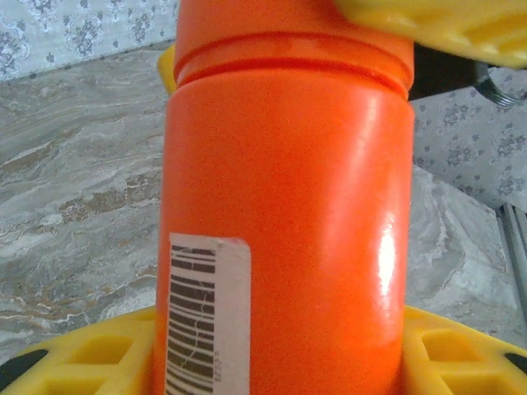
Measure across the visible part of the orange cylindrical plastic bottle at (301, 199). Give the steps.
Actual span ≈ 4.9 cm
Endpoints: (162, 193), (408, 205)
Span in the image = √((408 - 162)² + (205 - 193)²) = 246 px
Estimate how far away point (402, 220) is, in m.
0.063
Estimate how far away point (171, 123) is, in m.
0.064
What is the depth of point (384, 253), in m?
0.059
